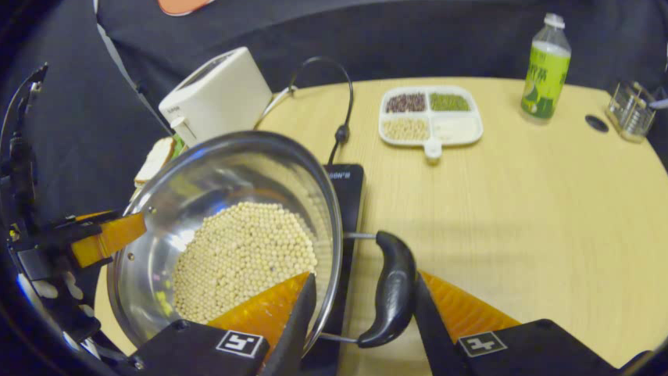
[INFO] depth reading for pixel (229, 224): 10.5 inches
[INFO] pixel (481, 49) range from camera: 17.0 inches
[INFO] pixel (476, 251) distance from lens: 9.1 inches
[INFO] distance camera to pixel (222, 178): 10.9 inches
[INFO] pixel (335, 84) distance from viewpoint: 22.8 inches
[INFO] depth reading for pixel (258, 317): 3.8 inches
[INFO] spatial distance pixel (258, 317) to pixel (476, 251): 9.1 inches
